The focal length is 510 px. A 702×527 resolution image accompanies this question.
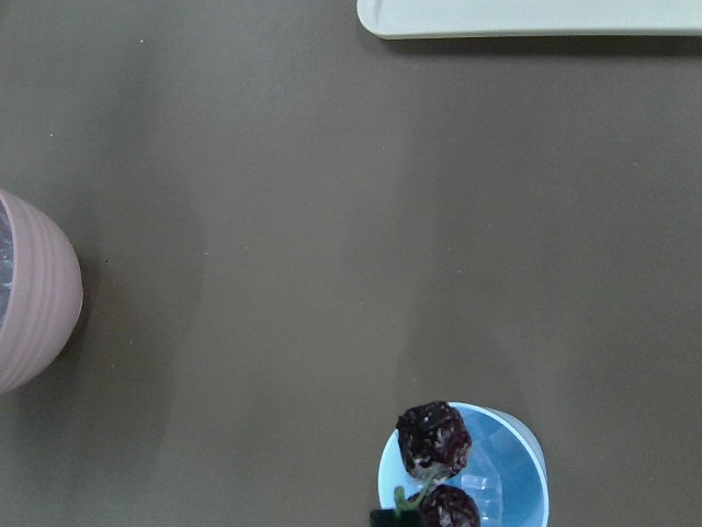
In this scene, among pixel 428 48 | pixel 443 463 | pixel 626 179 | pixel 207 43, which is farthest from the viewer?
pixel 207 43

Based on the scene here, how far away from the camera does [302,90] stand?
0.41 metres

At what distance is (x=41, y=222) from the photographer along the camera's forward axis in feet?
1.42

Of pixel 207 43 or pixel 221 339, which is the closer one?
pixel 221 339

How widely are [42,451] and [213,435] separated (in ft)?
0.70

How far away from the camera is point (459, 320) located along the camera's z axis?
324 millimetres

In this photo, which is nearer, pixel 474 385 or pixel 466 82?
pixel 474 385

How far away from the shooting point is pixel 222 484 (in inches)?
15.15

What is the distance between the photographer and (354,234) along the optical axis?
0.37 m

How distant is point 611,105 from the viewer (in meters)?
0.30

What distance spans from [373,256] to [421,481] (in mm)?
188

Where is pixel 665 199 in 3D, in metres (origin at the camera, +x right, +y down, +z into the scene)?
(0.175, -0.035, 0.283)

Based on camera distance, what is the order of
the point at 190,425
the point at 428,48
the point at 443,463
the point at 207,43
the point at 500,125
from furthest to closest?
the point at 207,43
the point at 190,425
the point at 428,48
the point at 500,125
the point at 443,463

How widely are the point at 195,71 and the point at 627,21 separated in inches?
14.17

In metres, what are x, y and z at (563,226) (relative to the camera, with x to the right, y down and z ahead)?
(0.127, -0.021, 0.305)

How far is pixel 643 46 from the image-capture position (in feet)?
0.99

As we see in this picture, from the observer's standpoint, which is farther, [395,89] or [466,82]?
[395,89]

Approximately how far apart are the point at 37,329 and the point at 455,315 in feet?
1.08

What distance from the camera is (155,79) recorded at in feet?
1.65

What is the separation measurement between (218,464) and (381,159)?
26.2 cm

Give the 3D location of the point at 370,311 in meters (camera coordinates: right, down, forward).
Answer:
(0.012, 0.034, 0.353)

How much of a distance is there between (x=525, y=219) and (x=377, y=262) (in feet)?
0.34

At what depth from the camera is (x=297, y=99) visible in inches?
16.36
